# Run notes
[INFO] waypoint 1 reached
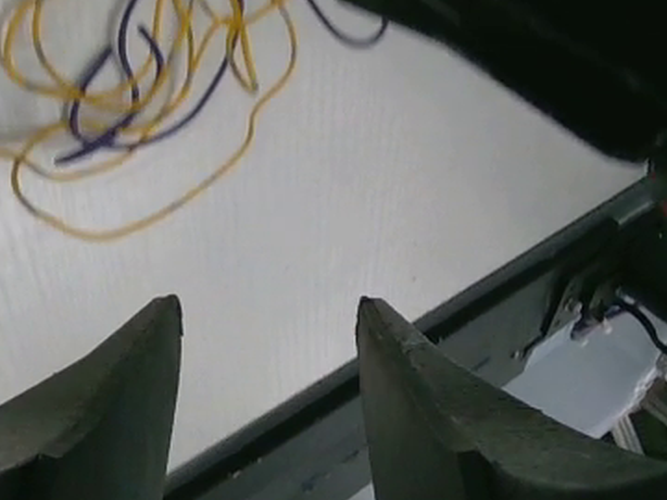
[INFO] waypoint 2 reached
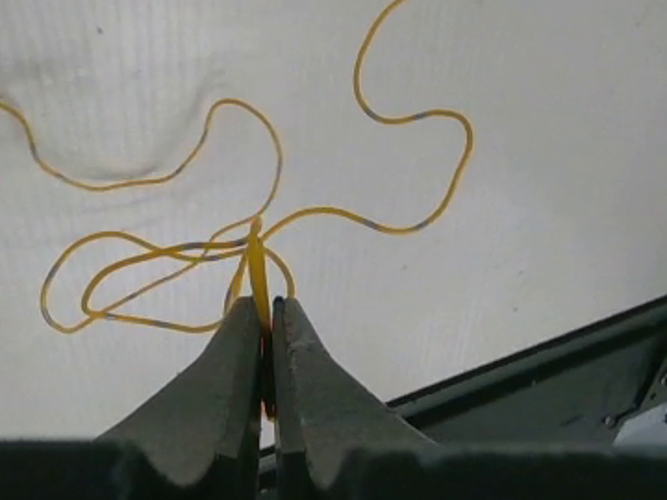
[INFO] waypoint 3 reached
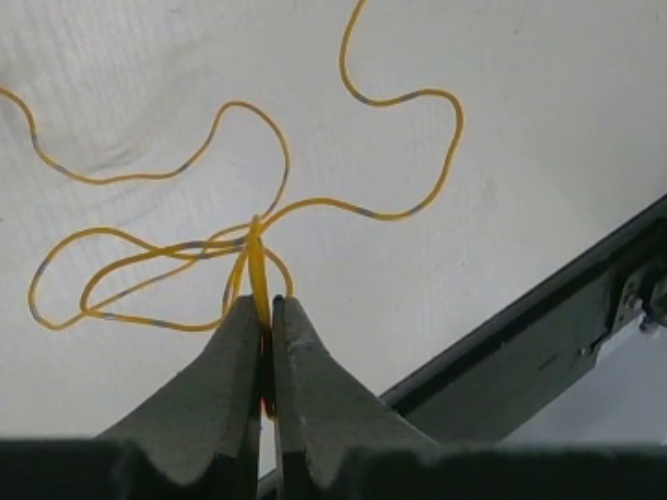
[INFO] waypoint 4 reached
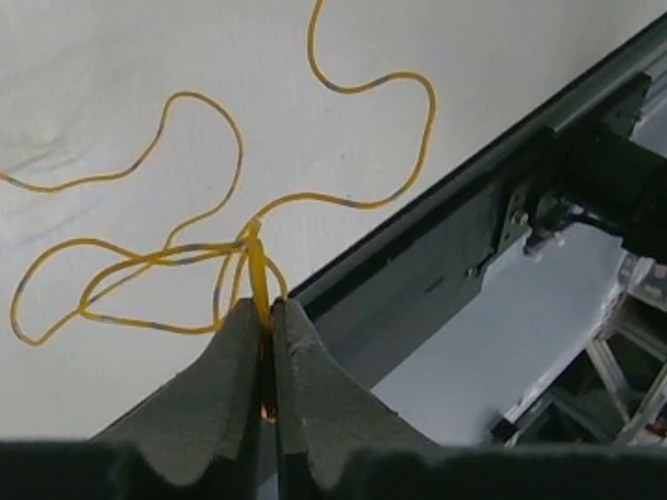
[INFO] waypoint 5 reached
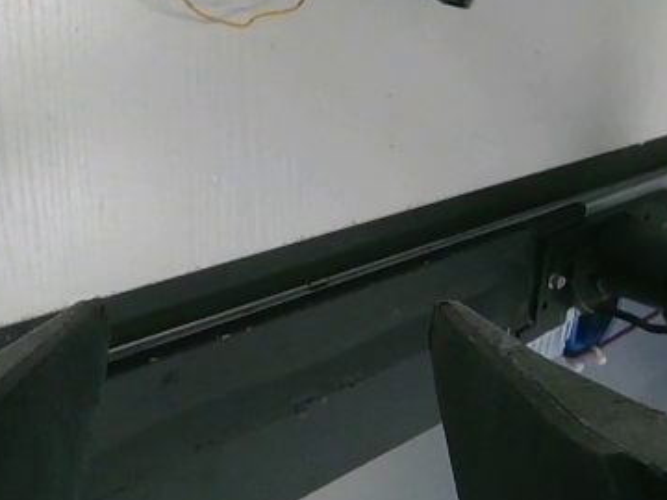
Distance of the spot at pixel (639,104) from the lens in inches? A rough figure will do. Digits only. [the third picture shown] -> 17
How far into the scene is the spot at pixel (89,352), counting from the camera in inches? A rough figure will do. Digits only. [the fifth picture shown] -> 5
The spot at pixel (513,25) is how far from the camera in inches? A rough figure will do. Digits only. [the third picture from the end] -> 13
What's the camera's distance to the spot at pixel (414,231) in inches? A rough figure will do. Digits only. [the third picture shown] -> 14
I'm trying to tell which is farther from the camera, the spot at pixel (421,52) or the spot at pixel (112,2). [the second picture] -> spot at pixel (421,52)
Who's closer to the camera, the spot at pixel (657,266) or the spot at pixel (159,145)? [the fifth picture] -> spot at pixel (159,145)
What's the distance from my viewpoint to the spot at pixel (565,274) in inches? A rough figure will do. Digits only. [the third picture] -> 20
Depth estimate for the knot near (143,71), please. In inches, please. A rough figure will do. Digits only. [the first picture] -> 8
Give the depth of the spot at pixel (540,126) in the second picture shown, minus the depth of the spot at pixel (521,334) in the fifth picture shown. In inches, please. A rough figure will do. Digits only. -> -9
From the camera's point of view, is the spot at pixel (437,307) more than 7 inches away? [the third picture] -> yes
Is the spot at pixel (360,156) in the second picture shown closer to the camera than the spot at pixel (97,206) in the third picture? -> no
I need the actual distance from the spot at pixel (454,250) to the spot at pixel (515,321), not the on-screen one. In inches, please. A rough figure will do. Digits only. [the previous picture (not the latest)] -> 10
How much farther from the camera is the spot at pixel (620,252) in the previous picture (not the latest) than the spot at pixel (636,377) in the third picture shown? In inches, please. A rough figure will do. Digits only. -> 7
